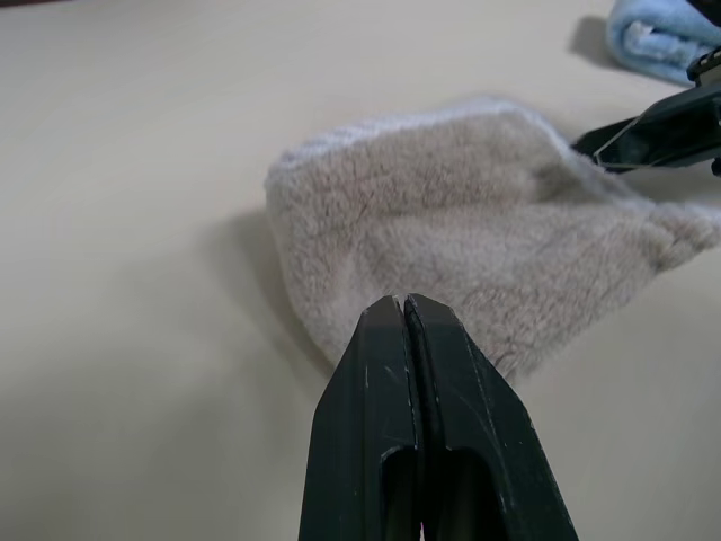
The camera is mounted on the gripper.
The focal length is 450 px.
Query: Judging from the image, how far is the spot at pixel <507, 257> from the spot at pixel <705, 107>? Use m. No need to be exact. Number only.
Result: 0.10
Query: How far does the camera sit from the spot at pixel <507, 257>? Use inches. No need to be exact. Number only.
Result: 6
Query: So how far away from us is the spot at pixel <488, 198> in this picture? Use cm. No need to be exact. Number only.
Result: 18
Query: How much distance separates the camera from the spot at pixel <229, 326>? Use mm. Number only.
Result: 160
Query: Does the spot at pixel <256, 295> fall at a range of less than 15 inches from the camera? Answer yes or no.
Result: Yes.
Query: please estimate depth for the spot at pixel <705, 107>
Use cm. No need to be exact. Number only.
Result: 17
